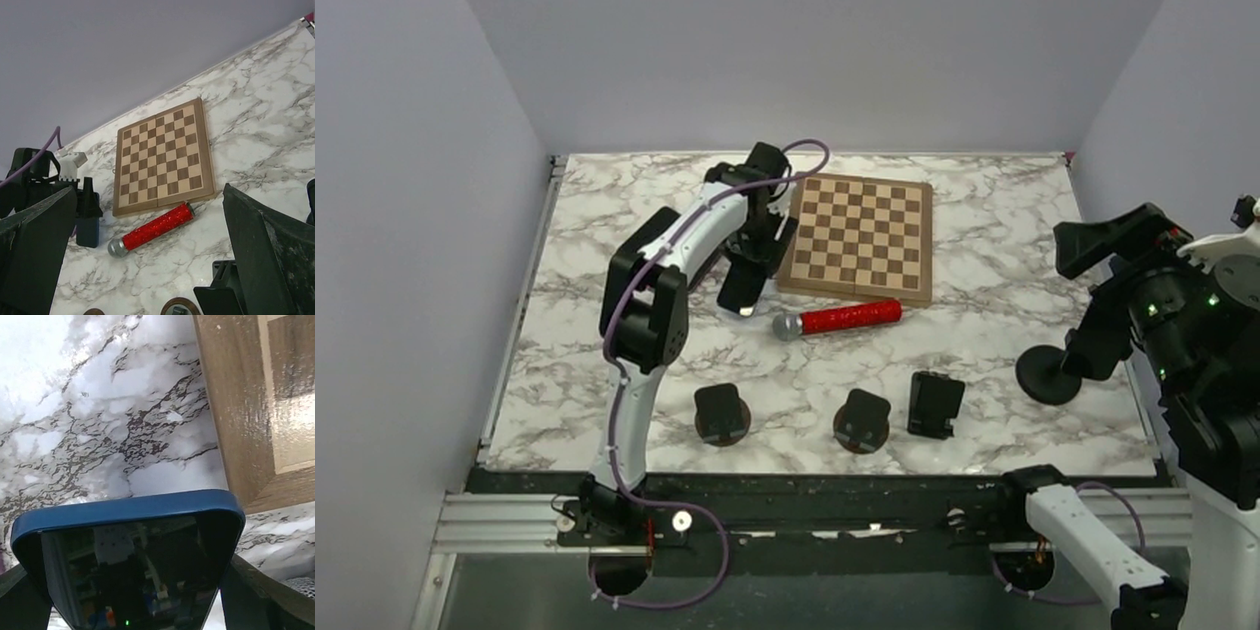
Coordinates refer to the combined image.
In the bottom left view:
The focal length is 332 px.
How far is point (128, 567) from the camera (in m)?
0.116
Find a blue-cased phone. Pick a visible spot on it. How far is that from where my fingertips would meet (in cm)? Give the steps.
Where the fingertips would meet: at (138, 556), depth: about 14.9 cm
Blue-cased phone: at (129, 578), depth: about 12.2 cm
Forward = object depth - fingertip depth = 12.2 - 14.9 = -2.7 cm
Right of the fingertips: about -0.2 cm
Down from the fingertips: about 0.5 cm
Distance = sqrt(forward^2 + right^2 + down^2) = sqrt((-2.7)^2 + (-0.2)^2 + 0.5^2) = 2.8 cm
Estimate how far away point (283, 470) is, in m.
0.154
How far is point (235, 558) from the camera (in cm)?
12.9
